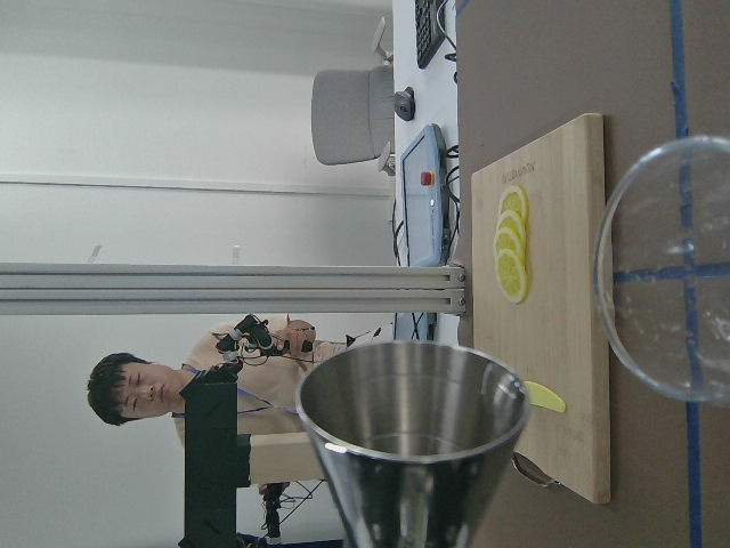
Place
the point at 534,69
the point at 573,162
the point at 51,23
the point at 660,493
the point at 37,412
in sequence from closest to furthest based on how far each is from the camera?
1. the point at 660,493
2. the point at 573,162
3. the point at 534,69
4. the point at 37,412
5. the point at 51,23

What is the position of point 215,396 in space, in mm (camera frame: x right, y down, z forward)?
(-358, 284, 1261)

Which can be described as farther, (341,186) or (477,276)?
(341,186)

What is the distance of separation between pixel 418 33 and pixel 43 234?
2.005 m

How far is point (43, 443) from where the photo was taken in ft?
7.671

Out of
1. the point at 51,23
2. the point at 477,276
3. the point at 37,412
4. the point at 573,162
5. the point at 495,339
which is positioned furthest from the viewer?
the point at 51,23

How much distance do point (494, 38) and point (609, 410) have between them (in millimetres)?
459

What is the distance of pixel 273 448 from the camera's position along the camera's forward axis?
1.288 metres

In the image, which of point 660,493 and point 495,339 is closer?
point 660,493

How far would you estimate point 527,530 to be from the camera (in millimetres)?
579

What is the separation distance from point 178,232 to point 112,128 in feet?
1.899

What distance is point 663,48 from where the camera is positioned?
1.272 ft

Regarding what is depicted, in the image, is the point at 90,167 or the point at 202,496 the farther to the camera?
the point at 90,167

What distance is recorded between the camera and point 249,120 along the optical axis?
2.669m

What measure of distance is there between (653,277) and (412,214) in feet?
2.793

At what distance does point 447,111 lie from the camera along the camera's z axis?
1.091 m

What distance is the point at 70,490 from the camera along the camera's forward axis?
2.341m

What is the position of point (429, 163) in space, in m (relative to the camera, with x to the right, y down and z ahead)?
(0.134, -0.237, 1.110)

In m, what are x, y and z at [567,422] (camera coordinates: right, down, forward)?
(0.182, 0.131, 0.478)

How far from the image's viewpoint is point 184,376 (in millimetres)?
1823

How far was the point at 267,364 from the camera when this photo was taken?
1.794 meters

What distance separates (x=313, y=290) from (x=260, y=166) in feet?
6.891

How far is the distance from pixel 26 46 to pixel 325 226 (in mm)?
1629
